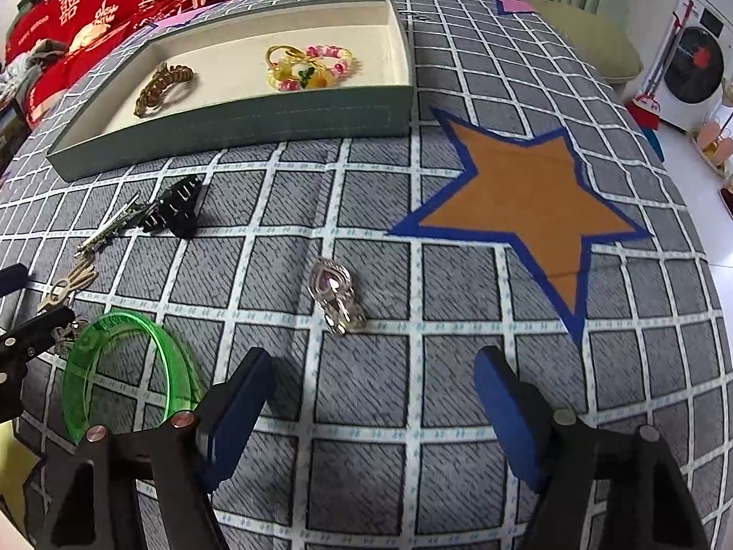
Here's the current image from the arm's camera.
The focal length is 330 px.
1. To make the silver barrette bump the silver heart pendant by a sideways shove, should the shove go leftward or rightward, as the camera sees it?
Rightward.
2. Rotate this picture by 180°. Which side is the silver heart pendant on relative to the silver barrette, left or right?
Left.
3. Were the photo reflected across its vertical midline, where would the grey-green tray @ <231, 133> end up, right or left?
Right.
